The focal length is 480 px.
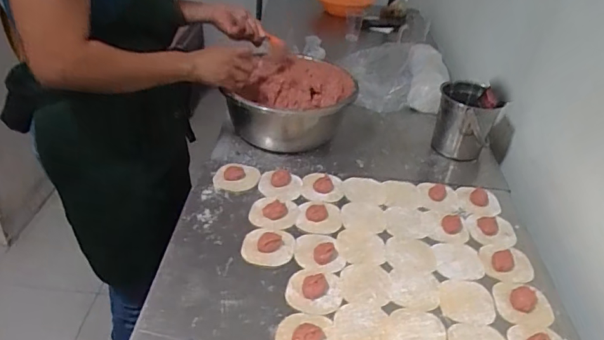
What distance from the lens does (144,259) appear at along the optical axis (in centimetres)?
101.8

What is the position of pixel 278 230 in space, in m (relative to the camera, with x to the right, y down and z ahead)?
(-0.039, 0.098, 0.771)

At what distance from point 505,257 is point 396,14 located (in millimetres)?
949

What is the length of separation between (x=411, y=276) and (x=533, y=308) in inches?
6.89

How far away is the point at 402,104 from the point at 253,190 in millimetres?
472

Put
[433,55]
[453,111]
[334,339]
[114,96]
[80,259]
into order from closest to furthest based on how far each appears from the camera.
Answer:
[334,339] → [114,96] → [453,111] → [433,55] → [80,259]

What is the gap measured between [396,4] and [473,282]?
101.9cm

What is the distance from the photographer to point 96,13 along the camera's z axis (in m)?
0.897

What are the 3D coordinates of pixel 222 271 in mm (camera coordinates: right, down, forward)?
(-117, 150, 701)

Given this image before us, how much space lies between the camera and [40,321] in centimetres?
165.6

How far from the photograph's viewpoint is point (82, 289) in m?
1.642

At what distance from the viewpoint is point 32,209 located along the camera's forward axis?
5.322 ft

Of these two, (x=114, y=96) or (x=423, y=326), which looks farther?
(x=114, y=96)

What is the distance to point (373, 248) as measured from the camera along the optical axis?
767mm

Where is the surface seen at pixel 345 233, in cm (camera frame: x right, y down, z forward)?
(7.2, 10.5, 78.5)

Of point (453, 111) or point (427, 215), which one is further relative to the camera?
point (453, 111)

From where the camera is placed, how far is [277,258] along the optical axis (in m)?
0.730

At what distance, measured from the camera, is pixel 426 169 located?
984 millimetres

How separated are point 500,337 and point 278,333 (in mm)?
303

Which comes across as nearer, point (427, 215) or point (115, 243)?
point (427, 215)

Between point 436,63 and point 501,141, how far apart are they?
25.0 centimetres

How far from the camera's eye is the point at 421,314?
66.9 cm

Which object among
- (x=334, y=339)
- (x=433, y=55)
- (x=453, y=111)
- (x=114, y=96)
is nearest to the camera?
(x=334, y=339)
